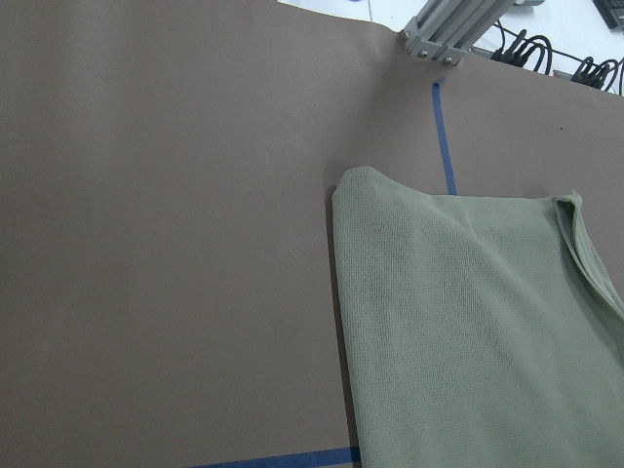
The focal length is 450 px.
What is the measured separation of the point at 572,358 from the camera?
42.6cm

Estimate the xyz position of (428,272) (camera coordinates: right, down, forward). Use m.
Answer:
(0.100, 0.031, 0.392)

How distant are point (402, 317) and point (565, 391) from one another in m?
0.177

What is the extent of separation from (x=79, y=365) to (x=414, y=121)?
357 millimetres

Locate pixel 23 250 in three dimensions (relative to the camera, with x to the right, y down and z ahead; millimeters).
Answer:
(-180, 8, 282)

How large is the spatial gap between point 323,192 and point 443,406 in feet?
0.643

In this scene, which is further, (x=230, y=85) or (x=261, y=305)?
(x=230, y=85)

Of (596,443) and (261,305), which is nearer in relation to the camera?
(261,305)

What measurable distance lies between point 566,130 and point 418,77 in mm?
212

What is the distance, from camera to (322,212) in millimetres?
377

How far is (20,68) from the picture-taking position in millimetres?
318

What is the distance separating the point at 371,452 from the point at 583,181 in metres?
0.405

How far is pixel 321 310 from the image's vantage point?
0.346 meters

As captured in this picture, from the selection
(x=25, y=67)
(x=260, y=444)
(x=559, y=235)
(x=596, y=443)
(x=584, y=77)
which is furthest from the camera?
(x=584, y=77)

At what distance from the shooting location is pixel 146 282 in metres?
0.303

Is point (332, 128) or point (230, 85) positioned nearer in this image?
point (230, 85)

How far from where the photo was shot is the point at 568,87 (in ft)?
1.894

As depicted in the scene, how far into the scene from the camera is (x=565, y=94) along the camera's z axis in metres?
0.569

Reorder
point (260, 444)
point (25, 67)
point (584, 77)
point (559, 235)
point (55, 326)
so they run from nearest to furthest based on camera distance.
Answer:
point (55, 326)
point (260, 444)
point (25, 67)
point (559, 235)
point (584, 77)

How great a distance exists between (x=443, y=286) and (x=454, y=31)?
0.838 feet

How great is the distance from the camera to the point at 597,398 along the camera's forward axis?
420 millimetres

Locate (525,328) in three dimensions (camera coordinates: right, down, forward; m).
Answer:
(0.195, 0.084, 0.416)

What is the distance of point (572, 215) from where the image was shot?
482mm
